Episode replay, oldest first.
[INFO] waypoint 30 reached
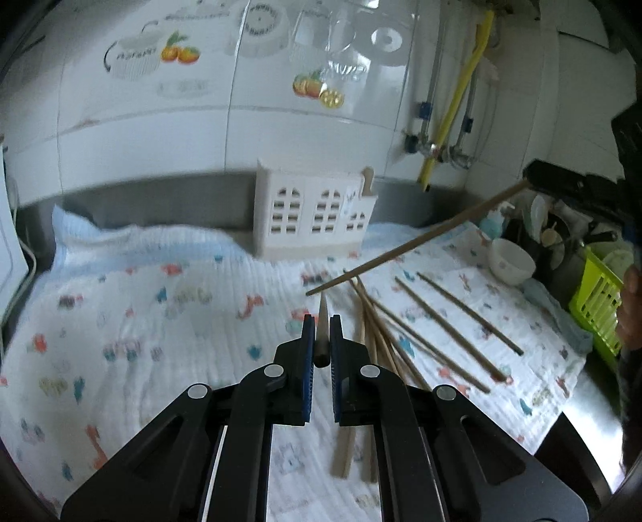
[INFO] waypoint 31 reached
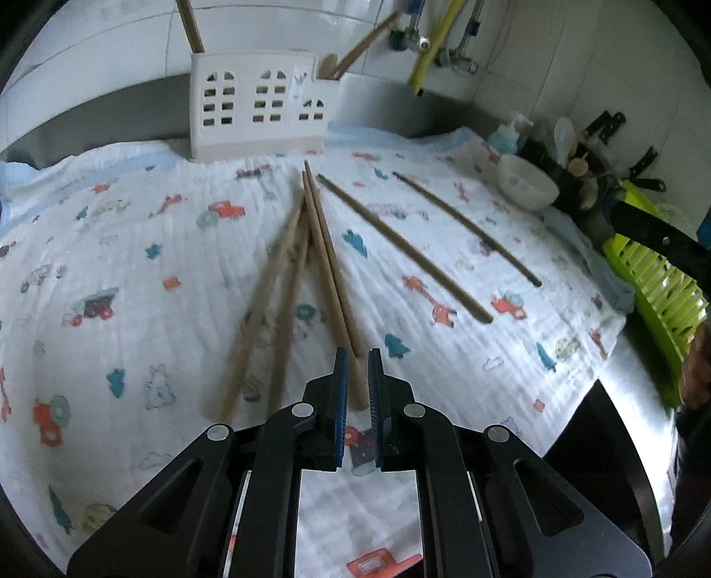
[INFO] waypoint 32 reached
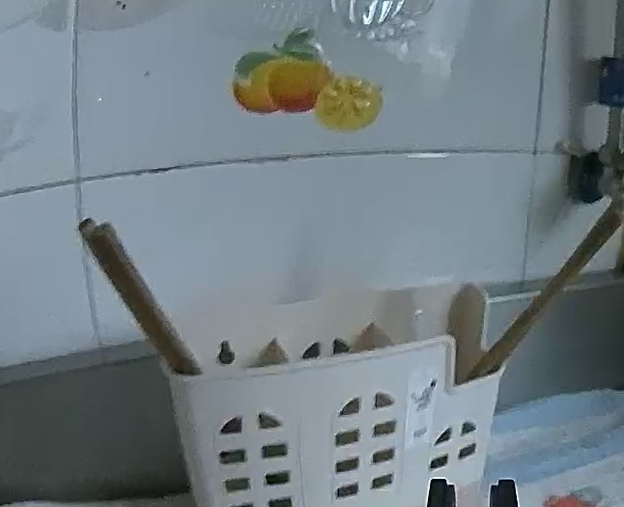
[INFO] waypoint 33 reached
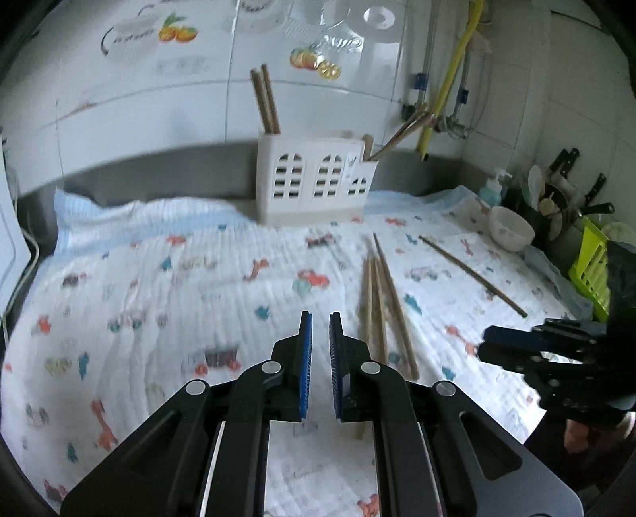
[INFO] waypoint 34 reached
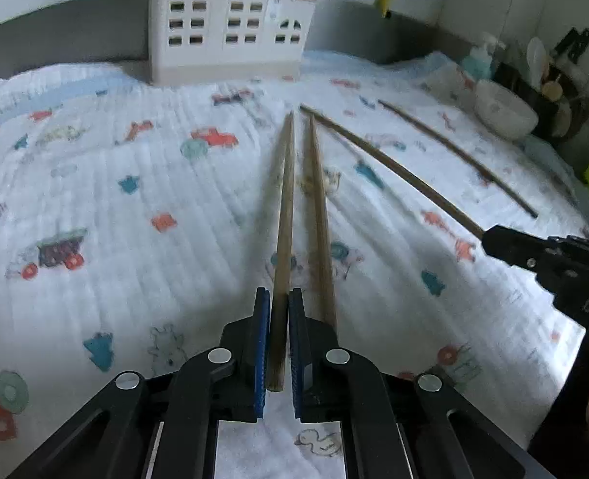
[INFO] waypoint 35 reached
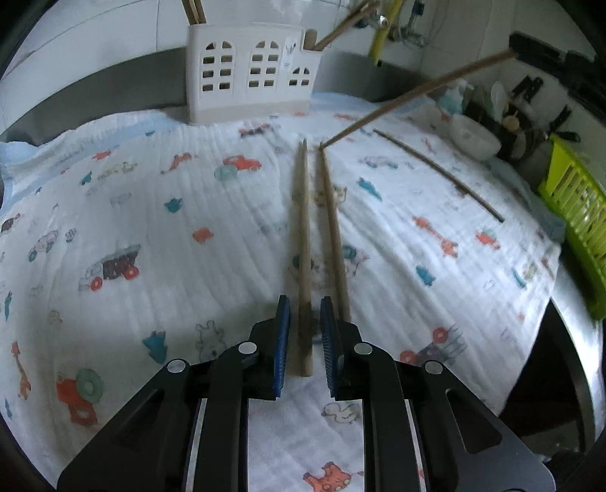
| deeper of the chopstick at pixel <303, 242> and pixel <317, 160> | Pixel <317, 160> |
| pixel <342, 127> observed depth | 0.310 m |
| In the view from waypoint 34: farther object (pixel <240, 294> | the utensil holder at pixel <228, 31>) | The utensil holder at pixel <228, 31> |
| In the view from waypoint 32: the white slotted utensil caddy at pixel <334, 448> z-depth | 0.303 m |
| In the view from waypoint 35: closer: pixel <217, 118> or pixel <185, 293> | Pixel <185, 293> |
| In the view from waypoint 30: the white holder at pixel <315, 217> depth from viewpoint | 0.357 m |
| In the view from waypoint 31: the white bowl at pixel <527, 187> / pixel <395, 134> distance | 0.275 m |
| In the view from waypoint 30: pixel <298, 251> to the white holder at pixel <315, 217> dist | 0.061 m |
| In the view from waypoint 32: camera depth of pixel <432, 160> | 0.414 m |
